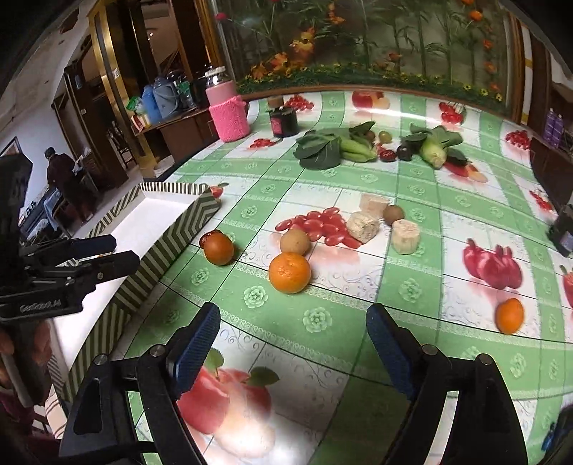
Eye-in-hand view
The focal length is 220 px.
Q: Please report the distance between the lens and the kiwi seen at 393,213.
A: 20 centimeters
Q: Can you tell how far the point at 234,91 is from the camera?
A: 39 centimeters
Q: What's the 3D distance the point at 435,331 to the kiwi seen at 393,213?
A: 12 centimeters
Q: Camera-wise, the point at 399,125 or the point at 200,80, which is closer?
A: The point at 399,125
